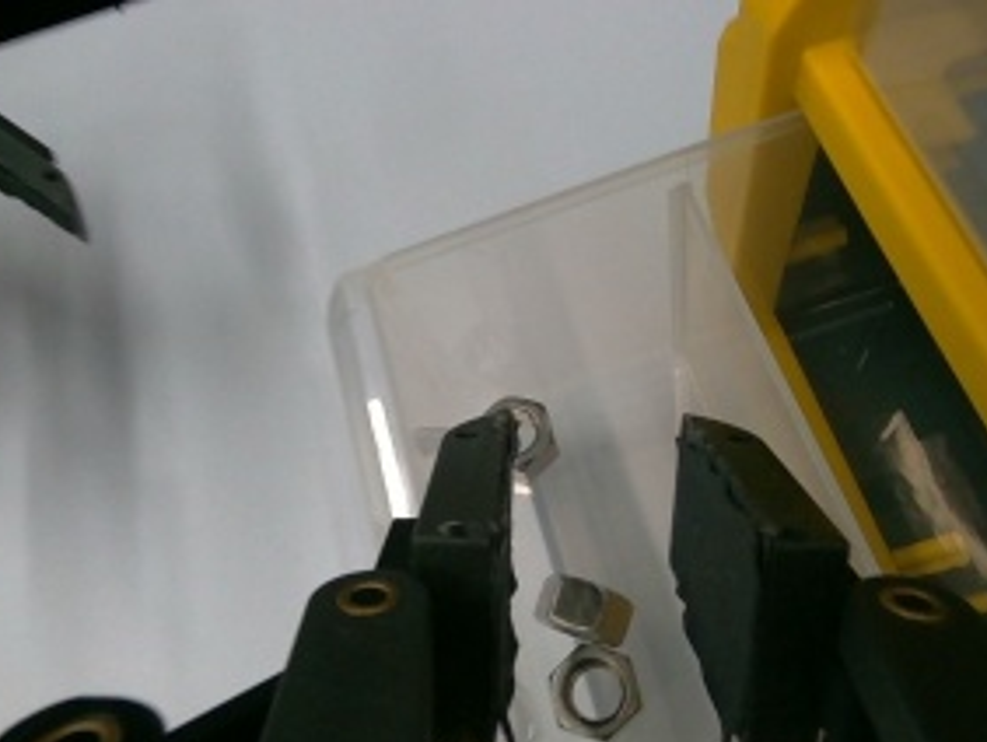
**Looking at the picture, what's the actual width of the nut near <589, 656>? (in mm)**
I'd estimate 22 mm.

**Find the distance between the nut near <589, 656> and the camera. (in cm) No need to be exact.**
Around 18 cm.

